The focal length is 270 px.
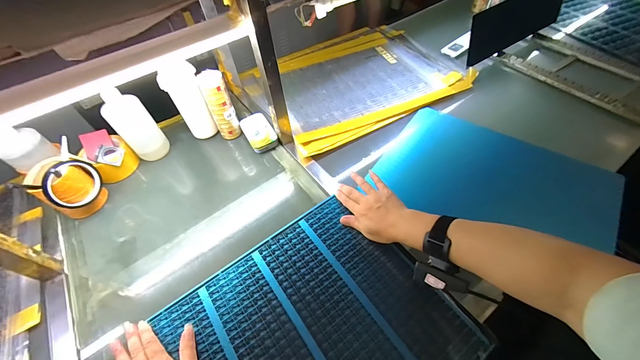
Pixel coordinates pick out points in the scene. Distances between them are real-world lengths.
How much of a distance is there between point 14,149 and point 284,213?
502 mm

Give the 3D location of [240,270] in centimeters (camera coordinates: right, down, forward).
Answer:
(-13.8, 15.7, 47.1)

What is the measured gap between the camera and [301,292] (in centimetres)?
44.3

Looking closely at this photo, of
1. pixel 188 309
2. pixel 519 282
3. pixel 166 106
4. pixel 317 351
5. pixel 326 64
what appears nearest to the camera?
pixel 519 282

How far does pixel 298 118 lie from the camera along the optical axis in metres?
0.686

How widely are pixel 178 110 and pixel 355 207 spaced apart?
453 millimetres

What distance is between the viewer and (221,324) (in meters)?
0.419

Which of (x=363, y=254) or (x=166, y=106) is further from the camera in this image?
(x=166, y=106)

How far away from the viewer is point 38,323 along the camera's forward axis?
433 millimetres

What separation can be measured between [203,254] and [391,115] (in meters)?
0.517

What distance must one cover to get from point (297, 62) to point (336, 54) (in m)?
0.127

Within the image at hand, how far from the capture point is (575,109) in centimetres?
71.2

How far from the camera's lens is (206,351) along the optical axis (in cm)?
40.1

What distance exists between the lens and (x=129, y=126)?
1.884ft

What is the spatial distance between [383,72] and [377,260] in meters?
0.545

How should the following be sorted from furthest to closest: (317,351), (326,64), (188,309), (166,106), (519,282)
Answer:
(326,64)
(166,106)
(188,309)
(317,351)
(519,282)

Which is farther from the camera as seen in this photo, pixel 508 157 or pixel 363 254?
pixel 508 157

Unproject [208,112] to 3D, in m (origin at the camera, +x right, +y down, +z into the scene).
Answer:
(-0.258, -0.156, 0.628)

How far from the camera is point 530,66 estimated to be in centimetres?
70.8

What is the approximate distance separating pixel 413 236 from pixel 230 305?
307mm

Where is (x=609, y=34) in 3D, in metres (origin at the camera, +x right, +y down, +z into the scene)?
(0.806, -0.406, 0.757)

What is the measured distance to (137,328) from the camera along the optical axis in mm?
417

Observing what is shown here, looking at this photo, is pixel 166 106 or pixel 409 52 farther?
pixel 409 52
